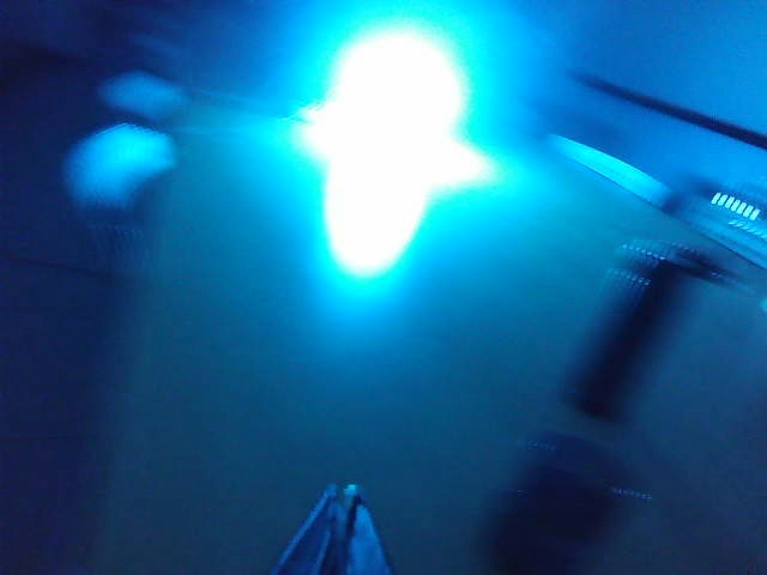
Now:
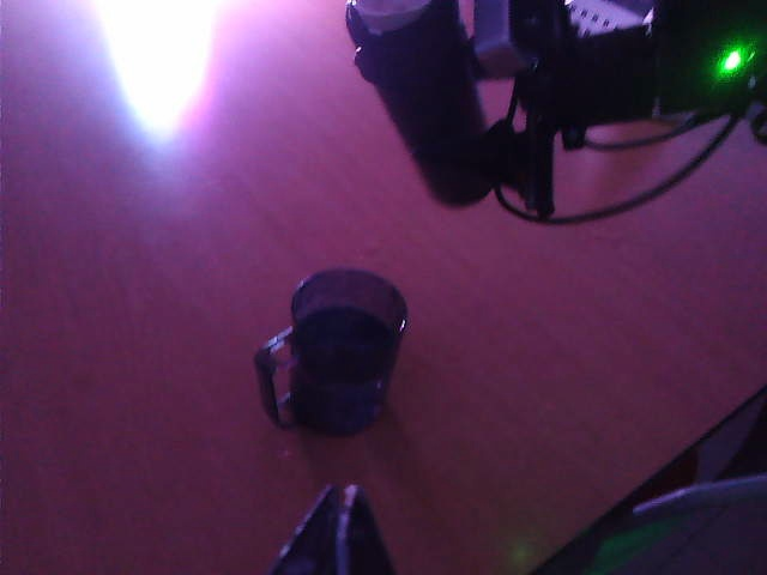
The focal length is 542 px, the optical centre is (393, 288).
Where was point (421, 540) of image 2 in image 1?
out of view
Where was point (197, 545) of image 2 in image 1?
out of view
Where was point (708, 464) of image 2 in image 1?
out of view
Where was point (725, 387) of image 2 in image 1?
out of view
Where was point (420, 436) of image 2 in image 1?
out of view
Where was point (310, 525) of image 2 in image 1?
on the gripper
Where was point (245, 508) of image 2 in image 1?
out of view
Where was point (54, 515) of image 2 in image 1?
out of view
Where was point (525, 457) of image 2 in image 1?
out of view
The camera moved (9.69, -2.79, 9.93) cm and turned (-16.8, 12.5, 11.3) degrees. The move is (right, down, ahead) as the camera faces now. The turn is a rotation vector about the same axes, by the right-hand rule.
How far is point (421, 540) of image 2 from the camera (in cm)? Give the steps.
Same point in image 1: out of view, so can't triangulate
Depth ≈ 35.6 cm
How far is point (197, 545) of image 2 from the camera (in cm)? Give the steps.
Same point in image 1: out of view, so can't triangulate
Depth ≈ 33.4 cm
